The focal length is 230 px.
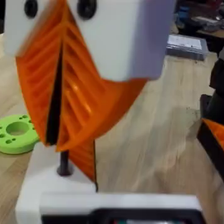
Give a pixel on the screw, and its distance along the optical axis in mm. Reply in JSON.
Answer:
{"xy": [64, 167], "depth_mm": 157}

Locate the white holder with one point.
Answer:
[43,181]

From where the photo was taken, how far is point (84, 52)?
121 mm

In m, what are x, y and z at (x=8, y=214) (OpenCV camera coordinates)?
(-0.132, 0.131, 0.279)

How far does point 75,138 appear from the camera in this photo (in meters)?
0.132

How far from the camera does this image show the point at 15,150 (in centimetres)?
35.3

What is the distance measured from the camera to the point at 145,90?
1.947 feet

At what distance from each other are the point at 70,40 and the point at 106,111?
0.147 ft

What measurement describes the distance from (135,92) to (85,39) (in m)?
0.037

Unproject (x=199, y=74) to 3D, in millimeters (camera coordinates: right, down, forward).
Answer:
(268, -115, 719)

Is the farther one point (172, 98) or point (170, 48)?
point (170, 48)

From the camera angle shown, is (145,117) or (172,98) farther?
(172,98)

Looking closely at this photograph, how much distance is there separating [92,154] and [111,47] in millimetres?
98

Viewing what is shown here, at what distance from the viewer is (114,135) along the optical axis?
0.430m

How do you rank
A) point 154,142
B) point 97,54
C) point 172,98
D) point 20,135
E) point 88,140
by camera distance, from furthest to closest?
point 172,98 → point 154,142 → point 20,135 → point 88,140 → point 97,54

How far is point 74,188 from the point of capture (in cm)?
15.0

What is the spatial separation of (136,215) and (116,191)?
9.72 inches

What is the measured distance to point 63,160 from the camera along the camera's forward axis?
0.156 meters

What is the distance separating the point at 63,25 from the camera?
0.127 meters
